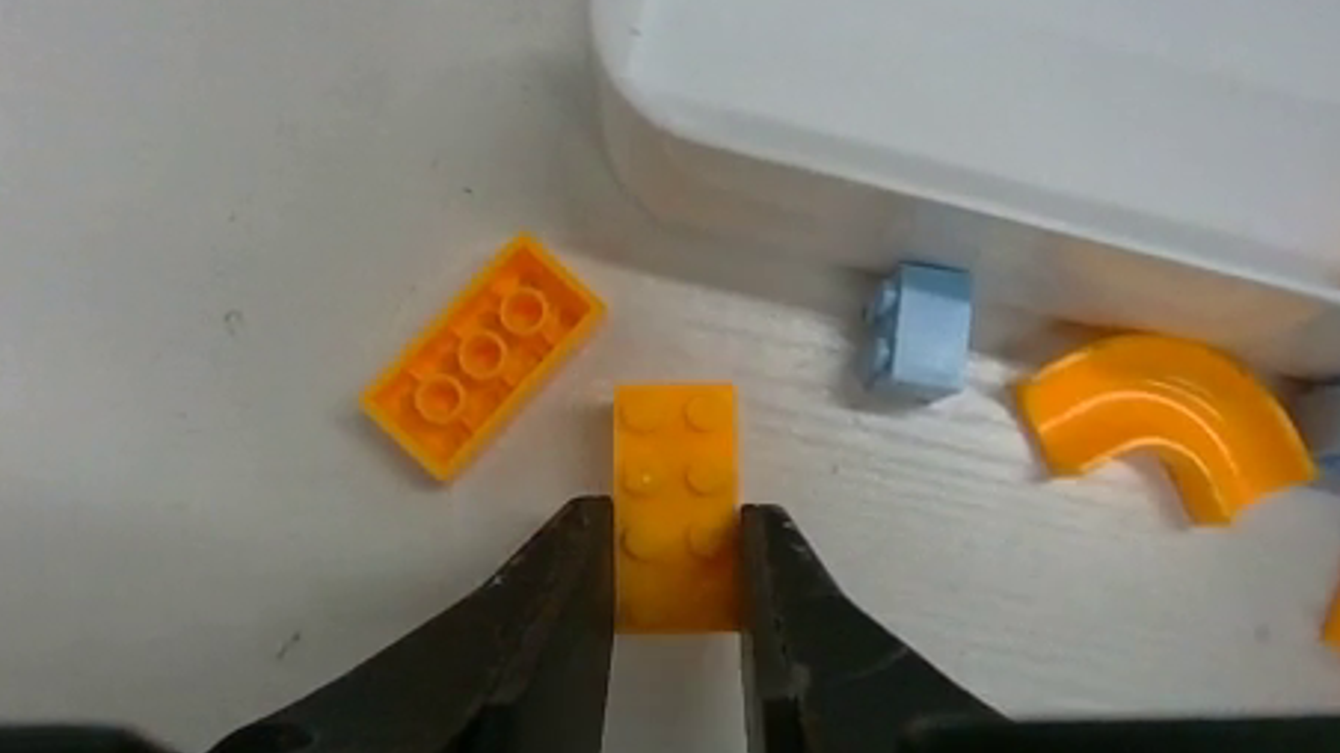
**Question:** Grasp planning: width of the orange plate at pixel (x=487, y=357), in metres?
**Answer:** 0.017 metres

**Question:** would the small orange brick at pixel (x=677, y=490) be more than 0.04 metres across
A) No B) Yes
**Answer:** A) No

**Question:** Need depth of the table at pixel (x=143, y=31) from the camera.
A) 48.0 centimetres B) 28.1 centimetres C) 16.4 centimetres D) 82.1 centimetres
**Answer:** C) 16.4 centimetres

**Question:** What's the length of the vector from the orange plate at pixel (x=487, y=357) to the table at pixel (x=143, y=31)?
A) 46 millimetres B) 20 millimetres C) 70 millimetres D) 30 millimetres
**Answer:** C) 70 millimetres

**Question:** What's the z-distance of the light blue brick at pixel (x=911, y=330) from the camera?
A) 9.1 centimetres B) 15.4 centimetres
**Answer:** B) 15.4 centimetres

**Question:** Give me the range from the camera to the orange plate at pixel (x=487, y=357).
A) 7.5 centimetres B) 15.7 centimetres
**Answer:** B) 15.7 centimetres

